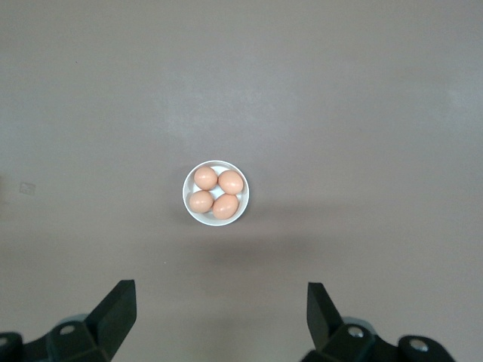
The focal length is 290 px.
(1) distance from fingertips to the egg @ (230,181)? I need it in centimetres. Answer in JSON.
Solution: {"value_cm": 35.9}
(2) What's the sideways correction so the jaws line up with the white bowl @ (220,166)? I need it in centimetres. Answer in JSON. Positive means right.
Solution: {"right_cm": -2.8}
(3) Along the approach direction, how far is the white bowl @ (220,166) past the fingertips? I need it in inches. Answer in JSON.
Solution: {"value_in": 15.3}
